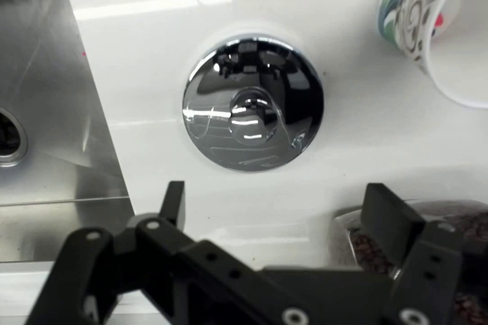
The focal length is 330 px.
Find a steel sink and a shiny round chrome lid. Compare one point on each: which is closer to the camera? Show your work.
Steel sink: pixel (33, 189), depth ≈ 60.5 cm
Shiny round chrome lid: pixel (254, 153), depth ≈ 31.5 cm
Compare the depths: 31.5 < 60.5
Closer: shiny round chrome lid
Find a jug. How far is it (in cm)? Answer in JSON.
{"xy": [473, 224], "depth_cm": 27.1}
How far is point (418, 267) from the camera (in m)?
0.09
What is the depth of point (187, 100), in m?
0.29
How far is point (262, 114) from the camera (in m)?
0.29
